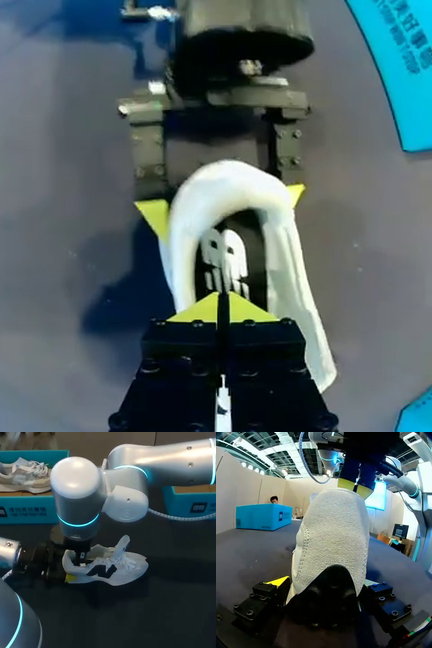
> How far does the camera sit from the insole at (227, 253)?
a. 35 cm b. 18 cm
b
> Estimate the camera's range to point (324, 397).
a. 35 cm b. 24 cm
b
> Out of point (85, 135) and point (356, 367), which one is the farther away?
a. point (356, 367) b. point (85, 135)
a
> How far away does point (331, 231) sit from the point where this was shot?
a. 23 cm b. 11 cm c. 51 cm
a
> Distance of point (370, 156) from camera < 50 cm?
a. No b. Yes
b
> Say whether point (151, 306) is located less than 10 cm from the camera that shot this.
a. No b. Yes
a
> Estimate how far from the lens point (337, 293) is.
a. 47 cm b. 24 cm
b
